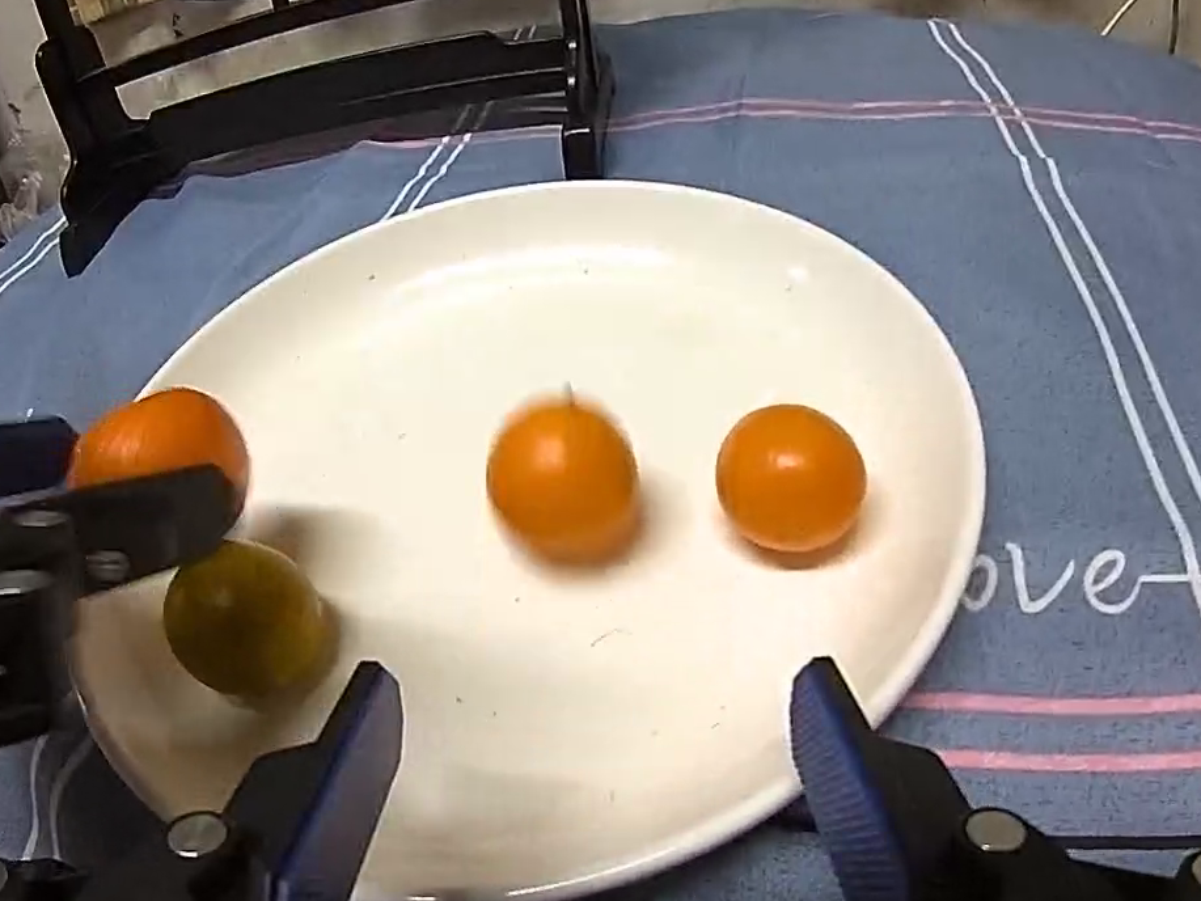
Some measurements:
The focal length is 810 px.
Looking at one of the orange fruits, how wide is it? ~0.04 m
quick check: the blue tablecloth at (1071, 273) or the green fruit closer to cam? the green fruit
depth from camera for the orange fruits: ~0.18 m
